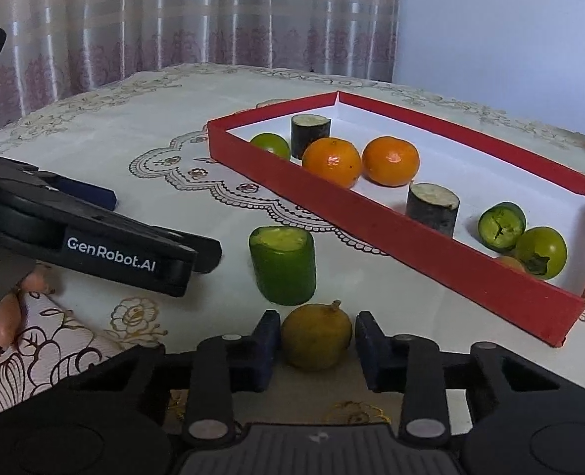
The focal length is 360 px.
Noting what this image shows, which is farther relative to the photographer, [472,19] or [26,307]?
[472,19]

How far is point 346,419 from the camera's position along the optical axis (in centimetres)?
13.2

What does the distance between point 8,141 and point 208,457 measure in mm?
554

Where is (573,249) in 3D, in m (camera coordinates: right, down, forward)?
(0.209, 0.009, 0.221)

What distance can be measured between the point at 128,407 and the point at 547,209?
326 millimetres

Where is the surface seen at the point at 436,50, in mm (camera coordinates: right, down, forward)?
(481, -639, 1082)

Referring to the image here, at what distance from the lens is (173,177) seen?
298mm

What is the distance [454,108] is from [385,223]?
0.423 meters

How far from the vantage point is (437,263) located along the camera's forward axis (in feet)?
0.627

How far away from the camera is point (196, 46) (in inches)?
34.77

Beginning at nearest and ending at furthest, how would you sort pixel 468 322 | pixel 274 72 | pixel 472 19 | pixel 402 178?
pixel 468 322, pixel 402 178, pixel 274 72, pixel 472 19

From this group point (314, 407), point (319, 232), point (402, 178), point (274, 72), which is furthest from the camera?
point (274, 72)

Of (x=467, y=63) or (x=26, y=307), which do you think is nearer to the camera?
(x=26, y=307)

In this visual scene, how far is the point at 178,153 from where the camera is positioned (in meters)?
0.344

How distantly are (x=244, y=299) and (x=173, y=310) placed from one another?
0.037 m

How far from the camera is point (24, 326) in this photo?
145mm

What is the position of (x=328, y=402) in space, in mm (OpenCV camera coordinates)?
(14, 66, 139)

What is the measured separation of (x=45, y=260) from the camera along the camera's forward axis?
0.110 m

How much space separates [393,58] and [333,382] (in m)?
1.355

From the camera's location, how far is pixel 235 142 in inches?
11.24

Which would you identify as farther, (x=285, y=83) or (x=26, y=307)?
(x=285, y=83)

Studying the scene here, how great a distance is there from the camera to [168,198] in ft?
0.888

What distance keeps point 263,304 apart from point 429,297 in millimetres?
88
